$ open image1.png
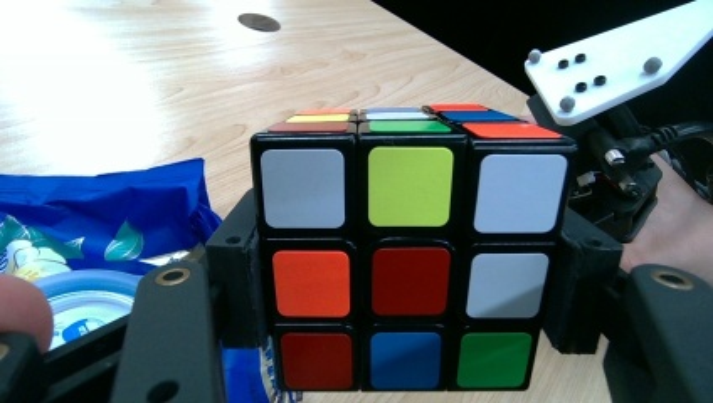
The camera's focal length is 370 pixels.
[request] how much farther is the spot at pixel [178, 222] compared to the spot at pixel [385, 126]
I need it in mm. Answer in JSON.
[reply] {"value_mm": 104}
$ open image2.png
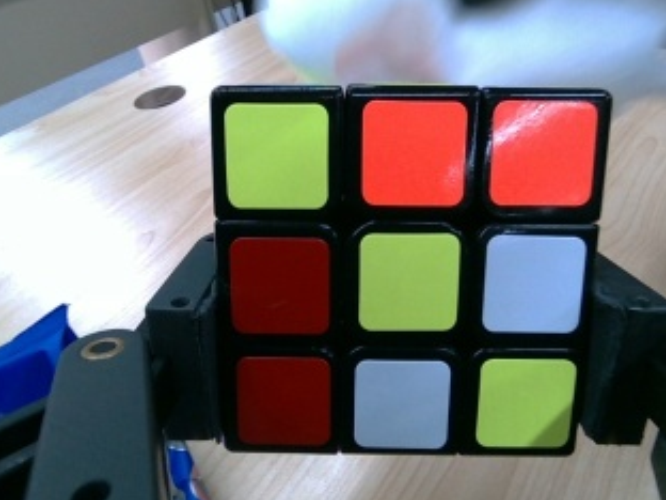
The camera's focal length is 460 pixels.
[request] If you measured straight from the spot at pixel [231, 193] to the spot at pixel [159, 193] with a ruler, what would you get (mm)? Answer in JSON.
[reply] {"value_mm": 261}
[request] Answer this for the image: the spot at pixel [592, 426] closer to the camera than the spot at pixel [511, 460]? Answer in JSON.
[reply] {"value": true}
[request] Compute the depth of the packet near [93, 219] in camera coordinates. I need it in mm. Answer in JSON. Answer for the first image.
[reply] {"value_mm": 173}
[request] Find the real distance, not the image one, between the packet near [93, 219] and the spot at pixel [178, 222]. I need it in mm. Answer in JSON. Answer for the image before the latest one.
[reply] {"value_mm": 39}
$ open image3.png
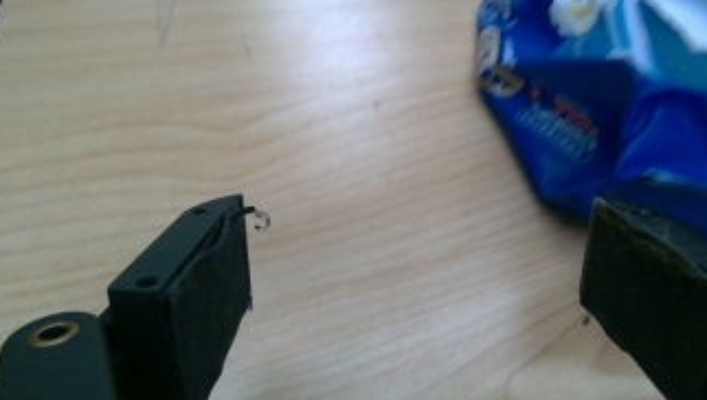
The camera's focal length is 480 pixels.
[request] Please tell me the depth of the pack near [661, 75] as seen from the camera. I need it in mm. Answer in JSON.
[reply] {"value_mm": 150}
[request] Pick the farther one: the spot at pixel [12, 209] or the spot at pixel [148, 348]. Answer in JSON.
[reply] {"value": "spot at pixel [12, 209]"}
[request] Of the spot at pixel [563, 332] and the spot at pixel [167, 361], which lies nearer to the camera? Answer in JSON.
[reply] {"value": "spot at pixel [167, 361]"}
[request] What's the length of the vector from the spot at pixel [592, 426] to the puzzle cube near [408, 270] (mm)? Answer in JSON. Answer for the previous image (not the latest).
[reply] {"value_mm": 41}
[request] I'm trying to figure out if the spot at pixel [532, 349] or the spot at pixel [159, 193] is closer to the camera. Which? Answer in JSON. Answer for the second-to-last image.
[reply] {"value": "spot at pixel [532, 349]"}
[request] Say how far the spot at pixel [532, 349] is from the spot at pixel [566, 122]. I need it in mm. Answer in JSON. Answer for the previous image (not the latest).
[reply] {"value_mm": 38}
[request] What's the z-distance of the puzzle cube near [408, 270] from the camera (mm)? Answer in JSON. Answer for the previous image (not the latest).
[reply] {"value_mm": 78}
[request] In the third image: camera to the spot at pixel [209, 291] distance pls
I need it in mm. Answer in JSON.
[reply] {"value_mm": 79}
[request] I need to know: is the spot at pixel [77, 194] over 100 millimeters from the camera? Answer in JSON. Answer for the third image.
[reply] {"value": true}
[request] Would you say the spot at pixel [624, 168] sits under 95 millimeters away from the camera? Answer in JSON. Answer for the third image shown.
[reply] {"value": false}
